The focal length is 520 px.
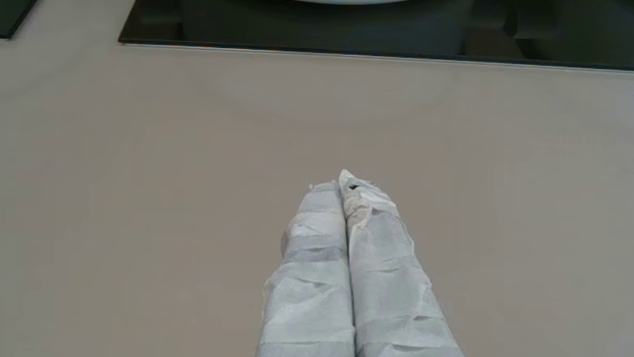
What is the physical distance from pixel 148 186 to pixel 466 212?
0.626 ft

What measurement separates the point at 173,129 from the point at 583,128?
279mm

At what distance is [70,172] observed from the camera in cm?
31.3

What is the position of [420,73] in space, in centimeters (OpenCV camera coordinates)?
(7.6, -7.7, 39.2)

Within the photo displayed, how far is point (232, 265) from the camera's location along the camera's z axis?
10.84 inches

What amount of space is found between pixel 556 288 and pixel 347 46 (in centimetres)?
23.1

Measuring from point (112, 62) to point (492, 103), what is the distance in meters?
0.278

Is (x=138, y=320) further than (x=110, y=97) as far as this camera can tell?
No

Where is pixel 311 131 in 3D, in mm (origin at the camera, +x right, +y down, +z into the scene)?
(-4, -30, 346)

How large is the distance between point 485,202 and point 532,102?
0.352ft

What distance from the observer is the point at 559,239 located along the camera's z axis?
29.8 centimetres

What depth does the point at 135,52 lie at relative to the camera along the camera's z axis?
1.294ft

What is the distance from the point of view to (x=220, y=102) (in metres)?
0.361

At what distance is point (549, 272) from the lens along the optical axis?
28.3cm

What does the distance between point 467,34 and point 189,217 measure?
10.67 inches

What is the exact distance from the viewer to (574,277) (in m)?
0.282

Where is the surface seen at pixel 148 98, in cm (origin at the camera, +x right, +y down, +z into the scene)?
(-11.7, -5.5, 36.1)

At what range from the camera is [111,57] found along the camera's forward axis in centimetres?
38.9

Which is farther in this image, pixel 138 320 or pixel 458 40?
pixel 458 40

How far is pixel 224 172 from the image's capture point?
1.047 ft

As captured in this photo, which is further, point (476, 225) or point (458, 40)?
point (458, 40)
